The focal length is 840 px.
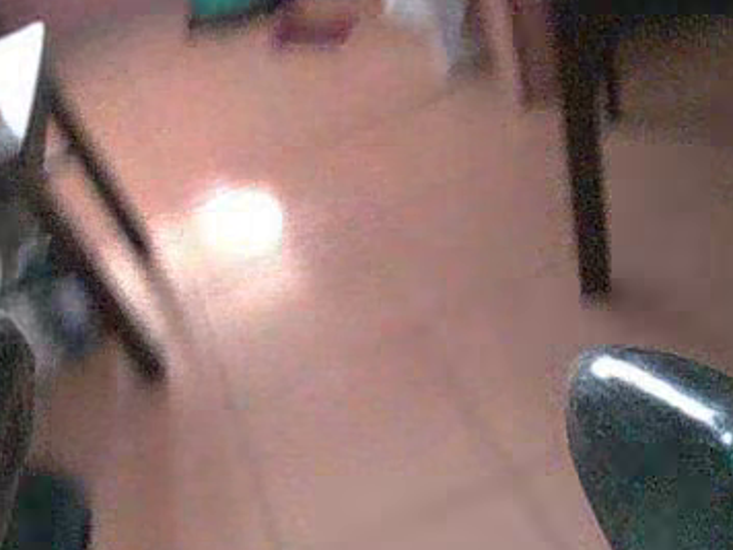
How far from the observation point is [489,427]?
991mm

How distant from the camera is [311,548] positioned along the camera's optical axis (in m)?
0.927

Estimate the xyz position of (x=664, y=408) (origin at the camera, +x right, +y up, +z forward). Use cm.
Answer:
(3.0, -1.4, 8.8)

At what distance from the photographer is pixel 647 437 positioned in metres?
0.090

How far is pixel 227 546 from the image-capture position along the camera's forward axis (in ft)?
3.134

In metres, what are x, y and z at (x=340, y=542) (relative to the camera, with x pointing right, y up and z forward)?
(-0.030, -0.301, 0.923)

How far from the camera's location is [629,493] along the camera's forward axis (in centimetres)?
9.3

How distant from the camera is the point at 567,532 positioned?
882mm

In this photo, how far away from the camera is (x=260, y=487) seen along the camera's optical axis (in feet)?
3.306

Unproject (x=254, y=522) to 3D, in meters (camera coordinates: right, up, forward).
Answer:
(-0.135, -0.296, 0.971)

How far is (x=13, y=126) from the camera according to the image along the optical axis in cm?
98.3

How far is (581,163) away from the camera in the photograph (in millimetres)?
951
